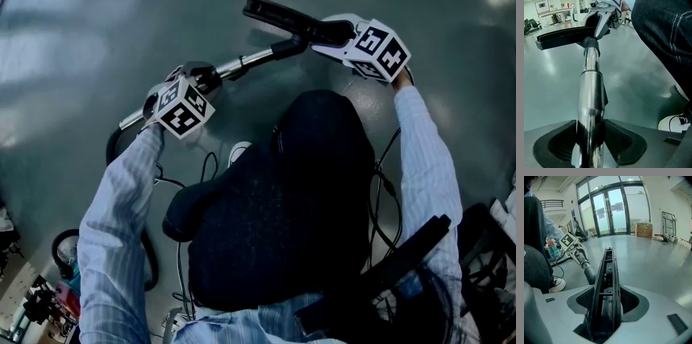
<question>How far does the camera sit from the nozzle located at x=568, y=36? No need to be exact.</question>
<answer>15 centimetres or so.</answer>
<question>Give an estimate of the distance between the nozzle located at x=568, y=36 and the spot at x=562, y=69. No need to be exact.</question>
<answer>They're about 18 centimetres apart.</answer>
<question>depth check: the spot at x=605, y=64 vs the spot at x=655, y=104, which is farther</question>
<answer>The spot at x=605, y=64 is the more distant one.</answer>
<question>How far away does the spot at x=562, y=69 sit from the point where this was shot? No need to be exact.</question>
<answer>Roughly 28 centimetres.</answer>
